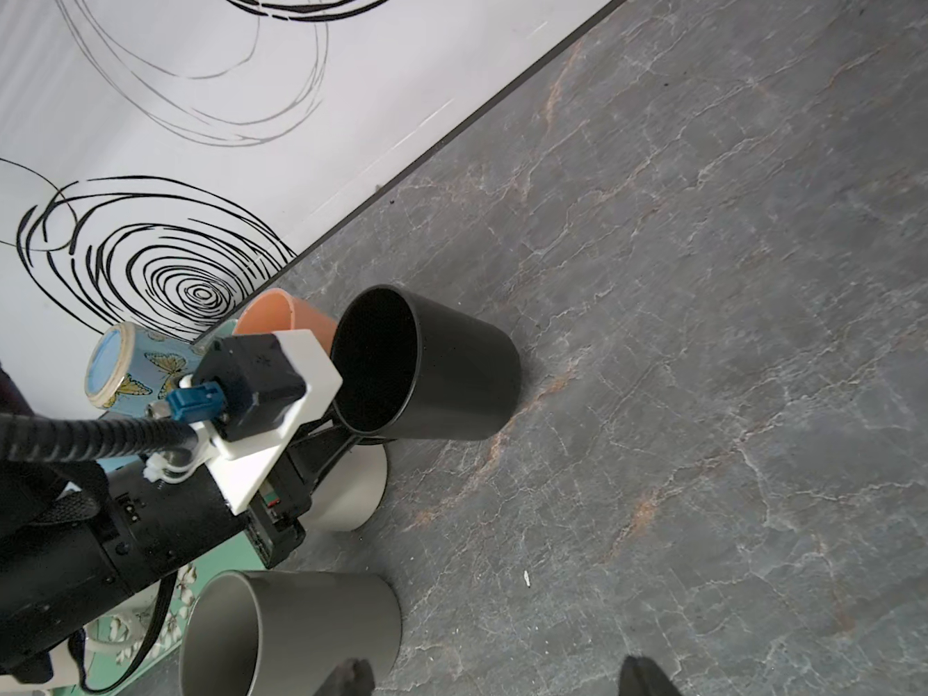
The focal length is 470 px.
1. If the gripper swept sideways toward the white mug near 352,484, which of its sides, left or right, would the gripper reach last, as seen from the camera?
Left.
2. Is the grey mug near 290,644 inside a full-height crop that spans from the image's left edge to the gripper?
Yes.
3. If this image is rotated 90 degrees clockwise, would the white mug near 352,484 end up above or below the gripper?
Above.
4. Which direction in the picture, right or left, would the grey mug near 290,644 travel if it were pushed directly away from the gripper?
Left.
